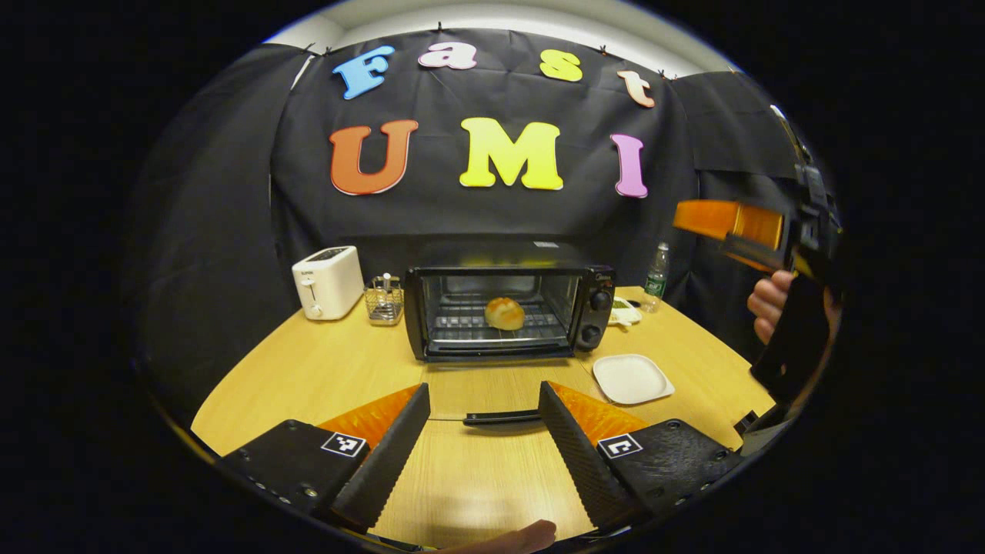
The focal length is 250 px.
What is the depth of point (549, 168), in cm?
68.5
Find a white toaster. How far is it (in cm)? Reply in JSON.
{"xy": [326, 271], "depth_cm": 44.5}
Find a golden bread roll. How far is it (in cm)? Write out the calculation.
Location: (504, 312)
Endpoints: (485, 310), (523, 316)
Size in the image = sqrt((523 - 485)**2 + (316 - 310)**2) = 38 px
Real size ~ 6.6 cm
Distance from the camera = focal length * real size / size in the image = 250 * 6.6 / 38 = 43.4 cm
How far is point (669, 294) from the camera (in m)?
0.809
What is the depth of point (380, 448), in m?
0.067
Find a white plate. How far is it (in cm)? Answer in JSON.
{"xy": [631, 378], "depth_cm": 33.1}
